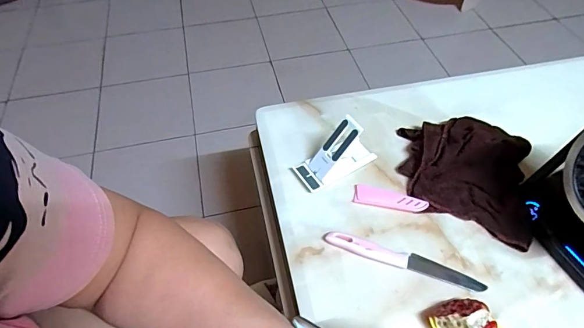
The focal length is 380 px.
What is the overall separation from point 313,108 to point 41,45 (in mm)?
1284

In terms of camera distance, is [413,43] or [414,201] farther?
[413,43]

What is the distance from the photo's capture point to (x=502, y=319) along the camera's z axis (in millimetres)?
423

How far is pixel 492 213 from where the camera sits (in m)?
0.495

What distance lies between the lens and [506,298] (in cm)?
44.3

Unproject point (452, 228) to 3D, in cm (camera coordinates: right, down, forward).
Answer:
(21.1, 8.5, 49.8)

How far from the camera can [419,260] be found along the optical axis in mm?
469

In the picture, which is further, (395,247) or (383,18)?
(383,18)

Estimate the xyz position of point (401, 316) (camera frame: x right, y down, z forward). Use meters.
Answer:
(0.125, 0.173, 0.430)

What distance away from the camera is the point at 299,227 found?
499mm

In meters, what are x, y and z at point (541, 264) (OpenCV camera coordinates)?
(0.307, 0.124, 0.467)

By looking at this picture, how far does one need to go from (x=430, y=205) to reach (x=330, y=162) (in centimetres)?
14.7

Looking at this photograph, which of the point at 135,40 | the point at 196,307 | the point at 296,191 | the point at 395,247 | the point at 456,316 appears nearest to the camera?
the point at 196,307

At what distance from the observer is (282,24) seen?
163.2cm

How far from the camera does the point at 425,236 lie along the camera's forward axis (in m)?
0.491

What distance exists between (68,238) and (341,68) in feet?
4.433

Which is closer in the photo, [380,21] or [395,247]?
[395,247]

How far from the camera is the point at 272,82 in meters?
1.512

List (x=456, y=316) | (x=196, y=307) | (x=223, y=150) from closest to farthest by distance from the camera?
1. (x=196, y=307)
2. (x=456, y=316)
3. (x=223, y=150)

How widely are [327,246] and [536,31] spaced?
1.562m

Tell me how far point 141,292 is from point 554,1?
2.157 m

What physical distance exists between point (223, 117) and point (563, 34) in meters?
1.408

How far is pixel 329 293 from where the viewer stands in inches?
17.62
